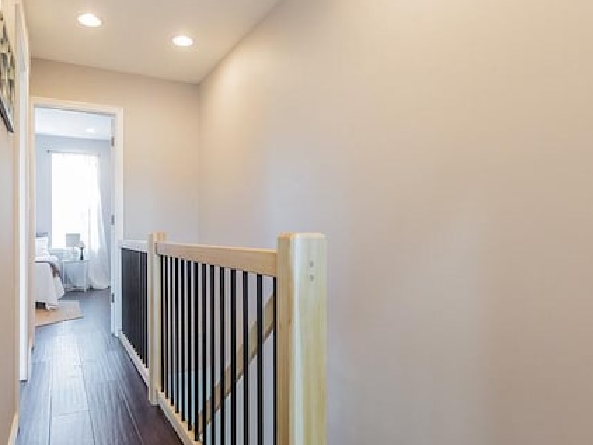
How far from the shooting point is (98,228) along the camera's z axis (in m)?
7.48

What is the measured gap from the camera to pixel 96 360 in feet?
10.1

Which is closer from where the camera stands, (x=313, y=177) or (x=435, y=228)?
(x=435, y=228)

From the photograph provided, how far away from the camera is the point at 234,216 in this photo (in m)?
3.53

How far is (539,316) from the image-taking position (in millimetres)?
1349

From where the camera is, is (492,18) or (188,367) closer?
(492,18)

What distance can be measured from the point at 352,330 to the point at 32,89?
132 inches

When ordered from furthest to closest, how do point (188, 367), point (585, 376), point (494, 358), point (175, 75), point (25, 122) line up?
point (175, 75)
point (25, 122)
point (188, 367)
point (494, 358)
point (585, 376)

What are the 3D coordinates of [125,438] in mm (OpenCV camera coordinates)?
(-786, 991, 1872)

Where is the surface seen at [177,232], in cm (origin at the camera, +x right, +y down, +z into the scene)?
(-118, 10, 419)

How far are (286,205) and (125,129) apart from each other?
207 cm

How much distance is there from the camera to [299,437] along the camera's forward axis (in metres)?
1.01

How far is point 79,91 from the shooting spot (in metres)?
3.78

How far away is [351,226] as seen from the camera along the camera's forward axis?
2.17 m

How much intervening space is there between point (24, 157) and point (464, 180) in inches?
115

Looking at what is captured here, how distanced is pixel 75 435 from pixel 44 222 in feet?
20.2

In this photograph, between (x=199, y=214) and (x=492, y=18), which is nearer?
(x=492, y=18)

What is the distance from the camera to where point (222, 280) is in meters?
1.44

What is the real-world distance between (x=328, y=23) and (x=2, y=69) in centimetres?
159

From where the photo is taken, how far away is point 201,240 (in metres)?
4.19

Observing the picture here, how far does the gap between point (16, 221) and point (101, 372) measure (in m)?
1.21

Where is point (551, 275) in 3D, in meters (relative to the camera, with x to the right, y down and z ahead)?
(0.77, 0.16, 1.33)

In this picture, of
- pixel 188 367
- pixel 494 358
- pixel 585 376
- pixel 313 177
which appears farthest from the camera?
pixel 313 177
